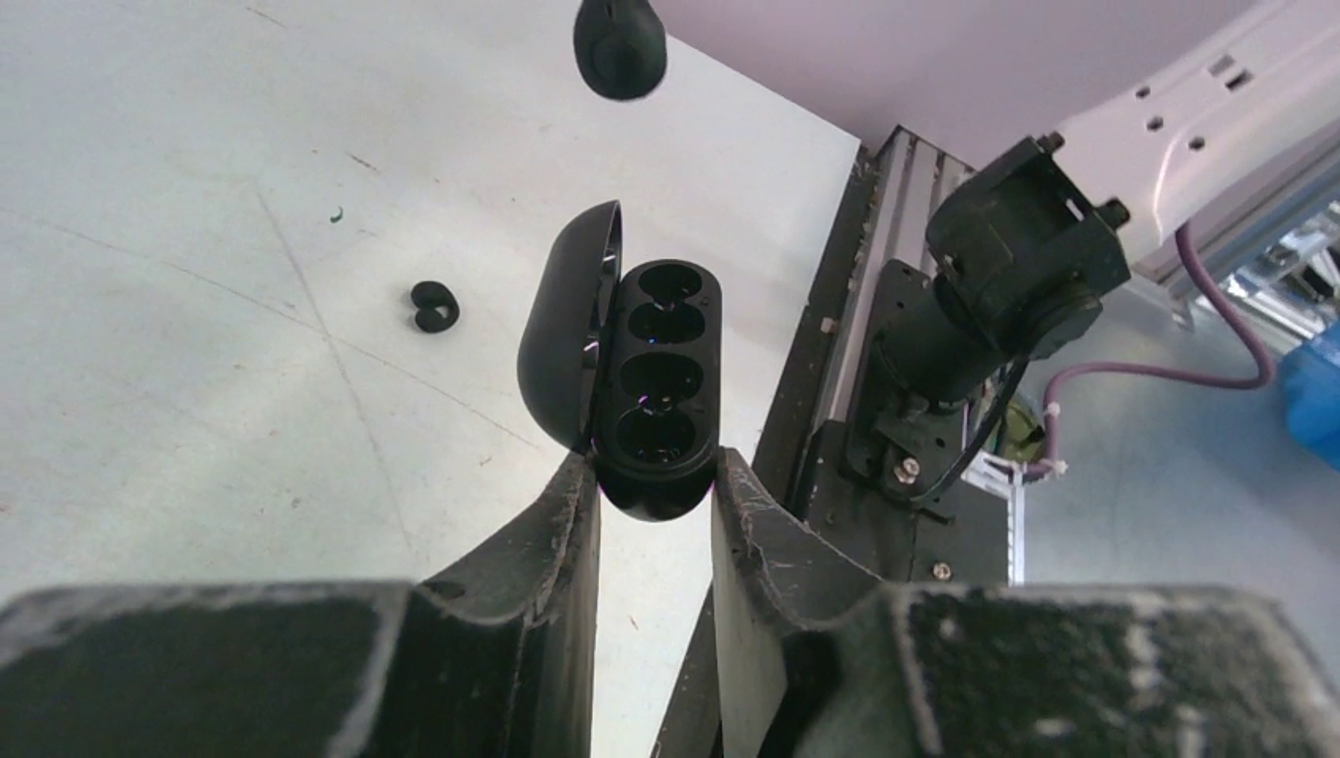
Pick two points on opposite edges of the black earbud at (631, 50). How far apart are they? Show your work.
True size ~ 1.6 cm
Edges: (575, 50), (666, 50)
Apparent size = 666 - 575 = 91 px
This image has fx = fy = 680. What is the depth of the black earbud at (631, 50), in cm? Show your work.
Depth = focal length * true size / apparent size = 680 * 1.6 / 91 = 12.0 cm
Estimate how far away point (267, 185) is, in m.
0.349
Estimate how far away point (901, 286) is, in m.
0.468
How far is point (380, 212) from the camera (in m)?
0.364
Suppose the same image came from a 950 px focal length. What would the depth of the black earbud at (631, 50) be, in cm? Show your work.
Depth = focal length * true size / apparent size = 950 * 1.6 / 91 = 16.7 cm
